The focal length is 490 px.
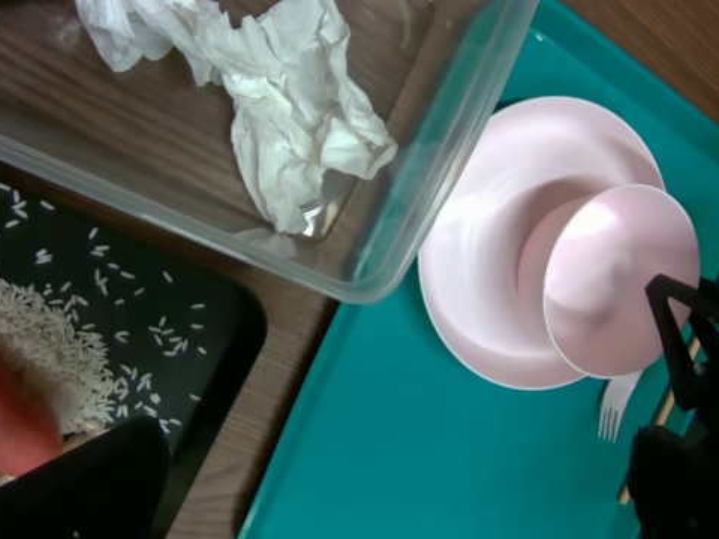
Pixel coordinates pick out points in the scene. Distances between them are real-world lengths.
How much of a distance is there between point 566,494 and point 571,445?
0.137 ft

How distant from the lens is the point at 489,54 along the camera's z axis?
0.196 meters

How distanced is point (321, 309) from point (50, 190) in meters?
0.150

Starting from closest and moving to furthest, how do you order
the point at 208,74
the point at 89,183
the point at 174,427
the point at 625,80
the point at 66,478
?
1. the point at 66,478
2. the point at 89,183
3. the point at 208,74
4. the point at 174,427
5. the point at 625,80

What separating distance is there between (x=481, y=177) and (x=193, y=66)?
17.0 cm

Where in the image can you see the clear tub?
[414,178]

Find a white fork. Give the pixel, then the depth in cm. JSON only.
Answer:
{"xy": [616, 407], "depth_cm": 35.0}

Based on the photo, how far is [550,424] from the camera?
346mm

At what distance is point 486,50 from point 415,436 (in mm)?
238

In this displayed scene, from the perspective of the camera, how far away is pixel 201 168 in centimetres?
26.5

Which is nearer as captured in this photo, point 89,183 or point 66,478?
point 66,478

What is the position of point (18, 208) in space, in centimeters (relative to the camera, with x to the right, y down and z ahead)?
(-16.3, -2.9, 24.6)

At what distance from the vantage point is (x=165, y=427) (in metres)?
0.277

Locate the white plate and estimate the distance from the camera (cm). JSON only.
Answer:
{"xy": [481, 285], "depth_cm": 31.0}

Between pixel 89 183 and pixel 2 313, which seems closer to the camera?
pixel 89 183

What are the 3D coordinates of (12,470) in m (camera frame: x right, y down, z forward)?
(-0.165, 0.096, 0.245)

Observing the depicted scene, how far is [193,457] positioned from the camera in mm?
284

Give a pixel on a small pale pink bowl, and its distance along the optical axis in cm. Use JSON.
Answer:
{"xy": [620, 277], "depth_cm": 33.1}

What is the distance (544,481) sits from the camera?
35.4 cm

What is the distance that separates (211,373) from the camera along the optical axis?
0.917 ft

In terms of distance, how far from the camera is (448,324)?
1.004 feet
